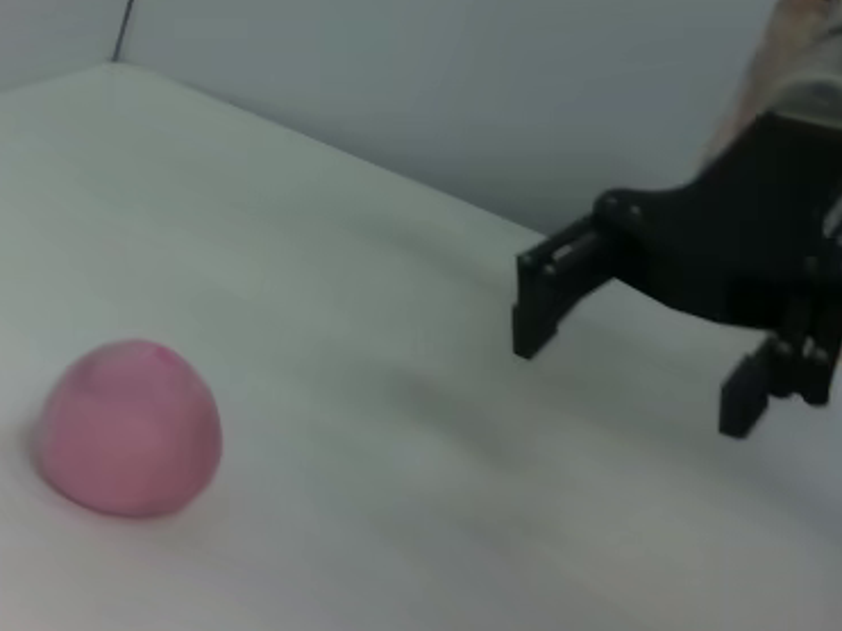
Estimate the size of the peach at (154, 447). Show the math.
Physical span ≈ 6.2 cm
Endpoints: (56, 382), (207, 483)
Span in pixels = √((207 − 56)² + (483 − 382)²) = 182 px
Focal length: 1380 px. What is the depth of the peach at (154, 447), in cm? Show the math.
Depth = focal length × physical span ÷ span in pixels = 1380 × 6.2 ÷ 182 = 47.0 cm
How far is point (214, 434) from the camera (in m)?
0.476
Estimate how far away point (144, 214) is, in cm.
71.1
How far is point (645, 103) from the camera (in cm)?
84.6
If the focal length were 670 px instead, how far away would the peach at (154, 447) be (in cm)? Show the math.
Depth = focal length × physical span ÷ span in pixels = 670 × 6.2 ÷ 182 = 22.8 cm
